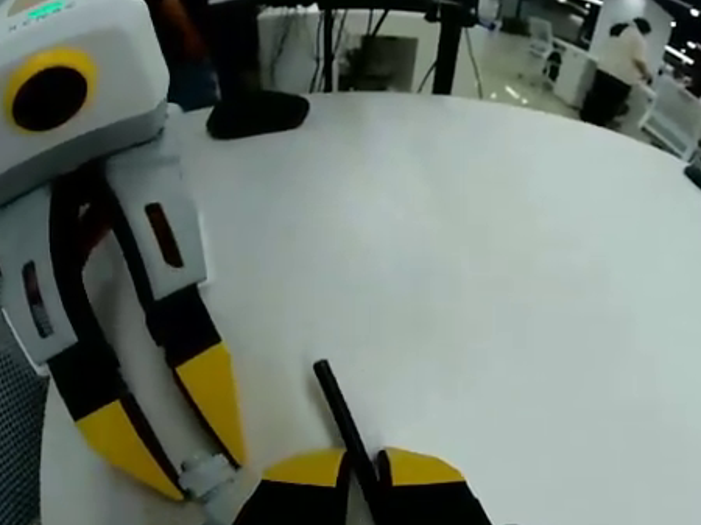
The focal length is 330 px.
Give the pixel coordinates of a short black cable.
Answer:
(337, 405)

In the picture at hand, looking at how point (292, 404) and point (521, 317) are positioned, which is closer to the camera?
point (292, 404)

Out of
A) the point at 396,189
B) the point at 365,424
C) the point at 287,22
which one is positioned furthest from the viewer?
the point at 287,22

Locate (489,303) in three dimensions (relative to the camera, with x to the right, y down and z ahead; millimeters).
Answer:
(77, 21, 171)

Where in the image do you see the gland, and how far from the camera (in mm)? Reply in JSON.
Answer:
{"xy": [207, 479], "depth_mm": 94}

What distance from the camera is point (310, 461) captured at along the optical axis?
84 mm

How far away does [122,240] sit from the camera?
103 mm

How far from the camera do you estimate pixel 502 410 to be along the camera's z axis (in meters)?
0.130

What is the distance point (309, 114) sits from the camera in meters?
0.321

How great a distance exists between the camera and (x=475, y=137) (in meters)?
0.307

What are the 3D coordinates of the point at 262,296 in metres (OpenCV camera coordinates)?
(-0.046, 0.018, 0.168)

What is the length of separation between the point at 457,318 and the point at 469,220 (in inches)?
3.28

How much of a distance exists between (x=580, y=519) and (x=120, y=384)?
8.00 inches

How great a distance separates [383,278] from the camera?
18.0cm

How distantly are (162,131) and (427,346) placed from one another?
0.150 m

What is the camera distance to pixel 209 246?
191 millimetres

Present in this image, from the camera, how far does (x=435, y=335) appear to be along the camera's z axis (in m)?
0.157

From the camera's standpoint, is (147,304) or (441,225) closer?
(147,304)

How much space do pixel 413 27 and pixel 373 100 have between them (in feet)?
4.435
